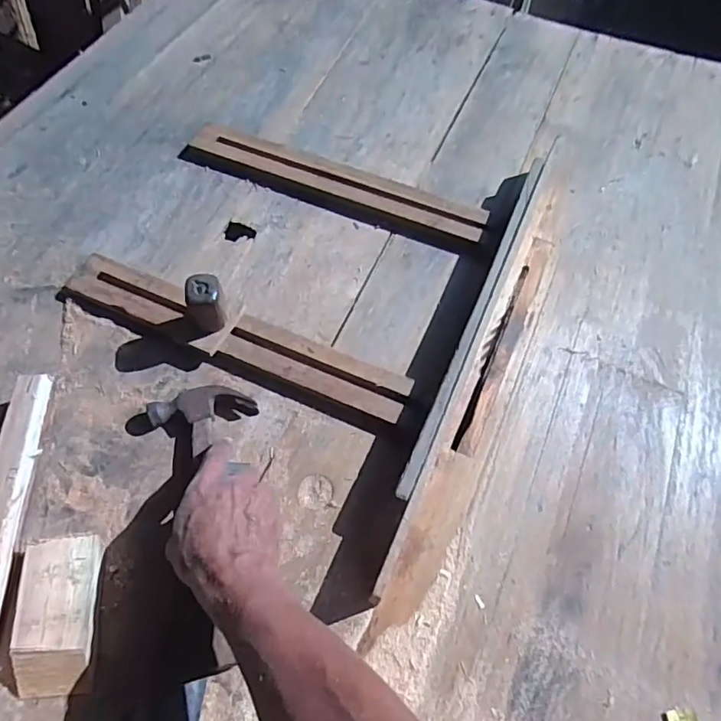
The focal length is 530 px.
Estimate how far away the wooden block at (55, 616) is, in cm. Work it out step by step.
Endpoints: (66, 537), (46, 698)
Physical size ≈ 14.0 cm
Apparent size = √((66 − 46)² + (698 − 537)²) = 162 px
Distance from the camera = focal length × physical size / apparent size = 530 × 14.0 / 162 = 45.8 cm
